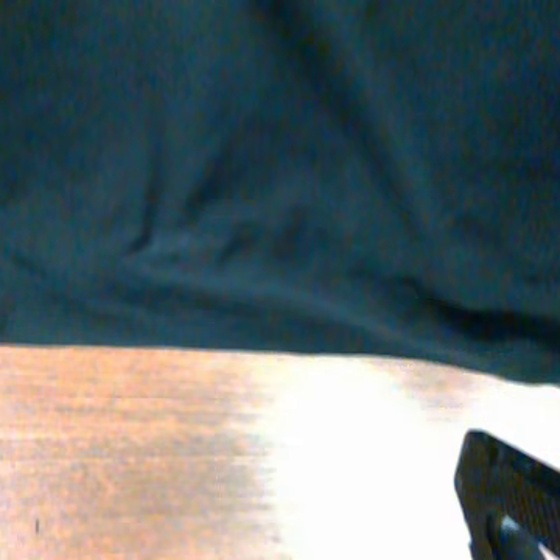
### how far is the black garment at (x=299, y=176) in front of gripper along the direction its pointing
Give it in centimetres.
Approx. 10.1 cm.

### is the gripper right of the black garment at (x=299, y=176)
no

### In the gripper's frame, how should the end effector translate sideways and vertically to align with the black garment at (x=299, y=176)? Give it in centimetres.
Right by 2.9 cm / up by 2.8 cm.

